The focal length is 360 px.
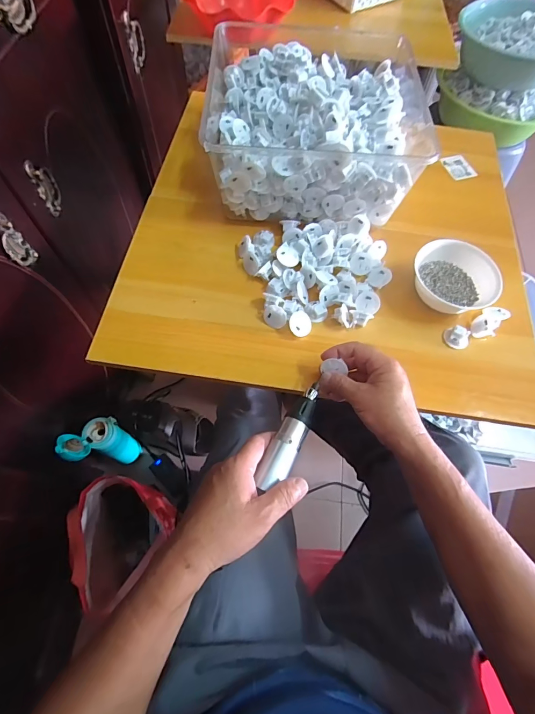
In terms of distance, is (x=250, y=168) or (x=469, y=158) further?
(x=469, y=158)

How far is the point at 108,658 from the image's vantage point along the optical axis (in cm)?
26.9

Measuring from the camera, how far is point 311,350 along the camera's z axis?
48.1 centimetres

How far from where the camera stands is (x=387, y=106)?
1.734 ft

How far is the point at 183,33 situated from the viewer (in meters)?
0.718

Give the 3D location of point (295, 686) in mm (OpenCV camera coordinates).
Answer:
(29, 334, 367)

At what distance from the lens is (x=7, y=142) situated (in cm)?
45.6

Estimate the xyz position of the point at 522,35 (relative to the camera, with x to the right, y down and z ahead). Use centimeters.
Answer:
(55.9, -70.4, 79.5)

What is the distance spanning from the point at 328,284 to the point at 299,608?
16.87 inches

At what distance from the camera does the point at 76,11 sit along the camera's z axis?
53.0 centimetres

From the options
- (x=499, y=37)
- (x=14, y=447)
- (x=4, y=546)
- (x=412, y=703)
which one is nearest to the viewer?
(x=412, y=703)

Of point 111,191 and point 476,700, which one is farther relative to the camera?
point 111,191

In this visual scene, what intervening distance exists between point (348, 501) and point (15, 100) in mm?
926

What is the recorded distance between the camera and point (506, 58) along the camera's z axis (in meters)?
0.791

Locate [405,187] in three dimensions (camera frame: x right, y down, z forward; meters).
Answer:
(0.190, -0.233, 0.498)

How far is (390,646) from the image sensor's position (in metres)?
0.394

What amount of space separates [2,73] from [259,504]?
56.1 centimetres

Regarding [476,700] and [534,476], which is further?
[534,476]

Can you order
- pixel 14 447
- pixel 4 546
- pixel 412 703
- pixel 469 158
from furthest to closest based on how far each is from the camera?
pixel 469 158, pixel 14 447, pixel 4 546, pixel 412 703

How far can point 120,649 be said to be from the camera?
0.888ft

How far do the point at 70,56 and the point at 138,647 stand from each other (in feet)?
2.449

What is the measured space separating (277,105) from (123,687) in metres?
0.667

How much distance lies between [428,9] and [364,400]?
0.900 m
